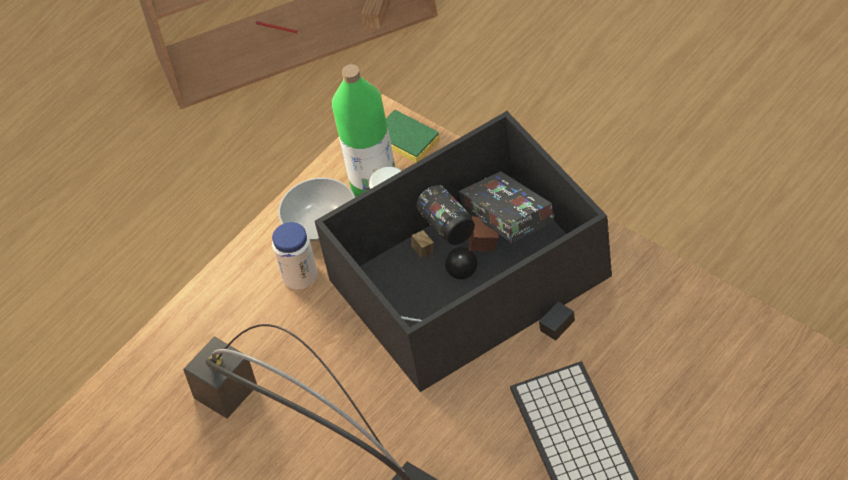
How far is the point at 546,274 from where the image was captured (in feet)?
11.665

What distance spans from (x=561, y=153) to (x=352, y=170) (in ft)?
3.773

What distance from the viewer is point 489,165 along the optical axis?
3.772m

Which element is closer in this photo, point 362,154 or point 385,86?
point 362,154

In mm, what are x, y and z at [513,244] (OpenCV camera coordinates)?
(159, 8, 3741)

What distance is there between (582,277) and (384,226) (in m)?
0.364

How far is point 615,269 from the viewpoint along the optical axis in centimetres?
368.5

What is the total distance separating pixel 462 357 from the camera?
3.576 m

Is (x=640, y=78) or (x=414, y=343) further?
(x=640, y=78)

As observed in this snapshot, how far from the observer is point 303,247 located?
3662mm

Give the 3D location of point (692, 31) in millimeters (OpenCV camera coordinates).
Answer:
(639, -496, 5023)

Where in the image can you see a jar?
[445,215]

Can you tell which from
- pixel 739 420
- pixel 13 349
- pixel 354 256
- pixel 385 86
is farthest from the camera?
pixel 385 86

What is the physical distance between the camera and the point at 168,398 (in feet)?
11.897

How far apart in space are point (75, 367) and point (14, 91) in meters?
0.870

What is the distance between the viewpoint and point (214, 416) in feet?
11.785

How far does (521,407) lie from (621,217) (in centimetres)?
126.5

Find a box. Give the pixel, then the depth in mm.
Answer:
[507, 207], 3623 mm

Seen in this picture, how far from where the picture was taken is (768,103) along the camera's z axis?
4858mm
